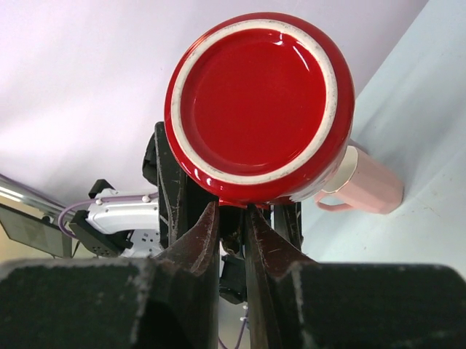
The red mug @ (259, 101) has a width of 73mm.
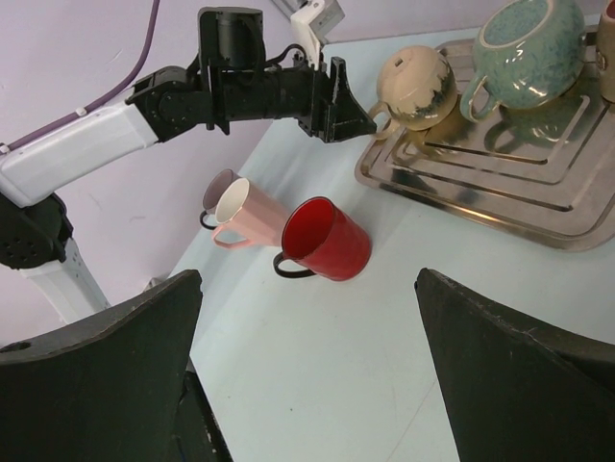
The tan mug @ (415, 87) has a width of 100mm.
